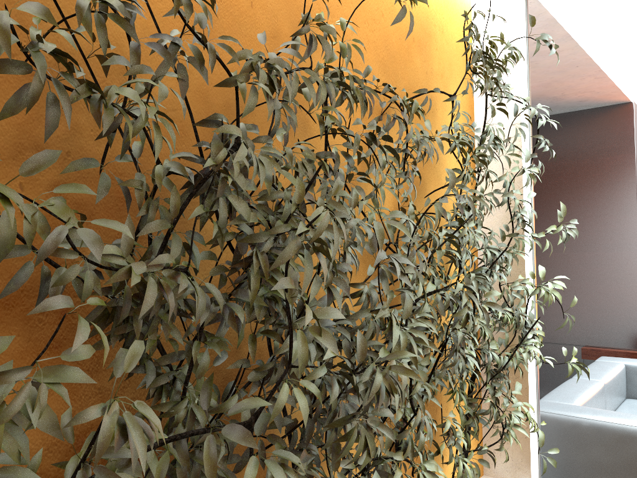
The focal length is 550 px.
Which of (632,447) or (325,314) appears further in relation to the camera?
(632,447)

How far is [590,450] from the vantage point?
9.90ft

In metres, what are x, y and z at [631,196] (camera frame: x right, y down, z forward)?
(3.02, -0.41, 5.32)

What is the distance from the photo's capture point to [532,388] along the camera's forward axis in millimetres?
2832

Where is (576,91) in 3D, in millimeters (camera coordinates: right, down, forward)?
(2321, -1321, 4955)

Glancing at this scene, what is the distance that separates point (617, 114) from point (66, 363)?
18.6 feet

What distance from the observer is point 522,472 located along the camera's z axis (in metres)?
2.81

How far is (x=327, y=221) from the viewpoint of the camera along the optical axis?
40.4 inches

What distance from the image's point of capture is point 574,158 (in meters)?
5.65

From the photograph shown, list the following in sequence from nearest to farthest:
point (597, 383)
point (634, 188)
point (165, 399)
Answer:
point (165, 399)
point (597, 383)
point (634, 188)

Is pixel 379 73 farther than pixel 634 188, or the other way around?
pixel 634 188

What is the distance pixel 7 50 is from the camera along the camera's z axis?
2.57ft

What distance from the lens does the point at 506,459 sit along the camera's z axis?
2198mm

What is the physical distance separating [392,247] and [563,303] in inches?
163

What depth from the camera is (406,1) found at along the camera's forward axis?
2.44 m

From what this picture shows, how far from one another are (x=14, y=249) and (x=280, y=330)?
611 millimetres

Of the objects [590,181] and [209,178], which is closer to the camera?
[209,178]

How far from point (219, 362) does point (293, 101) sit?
68 cm

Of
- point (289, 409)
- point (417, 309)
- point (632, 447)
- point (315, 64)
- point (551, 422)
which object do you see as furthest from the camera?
point (551, 422)

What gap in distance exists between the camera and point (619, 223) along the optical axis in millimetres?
5390

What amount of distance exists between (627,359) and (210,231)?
428 cm

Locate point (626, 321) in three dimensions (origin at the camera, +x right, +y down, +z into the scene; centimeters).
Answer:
(298, 80, 535)

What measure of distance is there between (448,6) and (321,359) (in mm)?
2122
